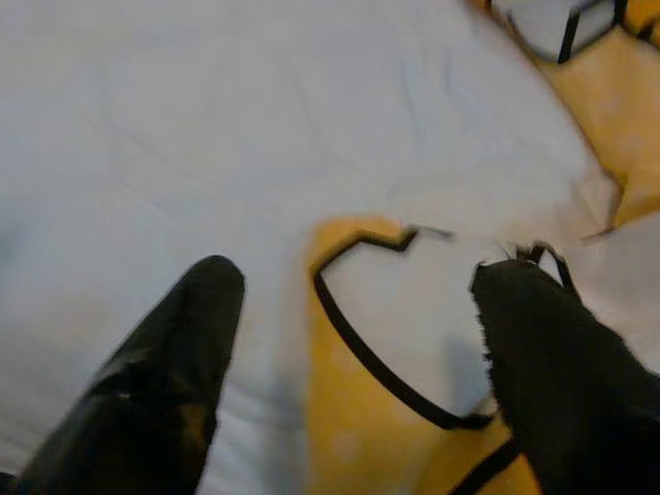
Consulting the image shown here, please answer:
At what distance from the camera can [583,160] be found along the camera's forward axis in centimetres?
23.5

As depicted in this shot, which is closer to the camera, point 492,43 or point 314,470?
point 314,470

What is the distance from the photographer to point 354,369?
15.7 centimetres

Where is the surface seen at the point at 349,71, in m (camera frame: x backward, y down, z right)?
(-0.254, -0.105, 0.012)

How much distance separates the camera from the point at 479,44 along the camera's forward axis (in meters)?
0.280

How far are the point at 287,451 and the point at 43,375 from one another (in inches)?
4.33

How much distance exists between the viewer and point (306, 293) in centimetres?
18.2

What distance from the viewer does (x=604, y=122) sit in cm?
23.7

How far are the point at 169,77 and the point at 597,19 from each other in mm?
252

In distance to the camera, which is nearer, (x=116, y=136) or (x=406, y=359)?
(x=406, y=359)

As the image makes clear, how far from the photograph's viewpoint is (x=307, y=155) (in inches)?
8.65

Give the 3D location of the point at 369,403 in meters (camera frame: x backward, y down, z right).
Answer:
(-0.152, 0.058, 0.014)

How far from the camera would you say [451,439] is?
0.144m

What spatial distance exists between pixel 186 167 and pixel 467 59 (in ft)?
0.629

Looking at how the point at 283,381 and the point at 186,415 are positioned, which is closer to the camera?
the point at 186,415

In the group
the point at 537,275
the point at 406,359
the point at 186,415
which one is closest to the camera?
the point at 186,415

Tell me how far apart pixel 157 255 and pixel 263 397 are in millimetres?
79

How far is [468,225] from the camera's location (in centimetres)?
20.5

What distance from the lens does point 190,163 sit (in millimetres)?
210

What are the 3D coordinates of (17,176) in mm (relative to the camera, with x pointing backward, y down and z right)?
(-199, -33, -149)

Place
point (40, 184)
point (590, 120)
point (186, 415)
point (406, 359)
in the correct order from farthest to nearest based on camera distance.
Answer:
point (590, 120)
point (40, 184)
point (406, 359)
point (186, 415)

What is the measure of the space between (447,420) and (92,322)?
0.150 m

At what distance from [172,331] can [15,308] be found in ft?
0.516
